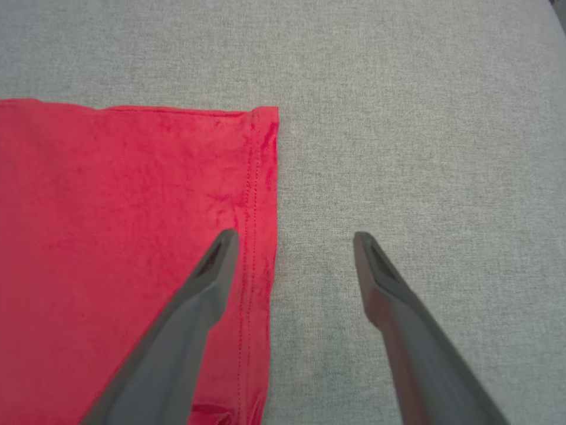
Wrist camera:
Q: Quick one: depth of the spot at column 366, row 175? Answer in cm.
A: 18.2 centimetres
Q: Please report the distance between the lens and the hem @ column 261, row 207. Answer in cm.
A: 16.9 centimetres
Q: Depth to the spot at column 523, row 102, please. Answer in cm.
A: 20.8 centimetres
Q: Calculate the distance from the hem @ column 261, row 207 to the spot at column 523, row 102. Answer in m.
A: 0.210 metres
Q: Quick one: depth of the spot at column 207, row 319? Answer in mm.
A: 76 millimetres
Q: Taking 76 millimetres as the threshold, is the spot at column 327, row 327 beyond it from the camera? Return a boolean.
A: true
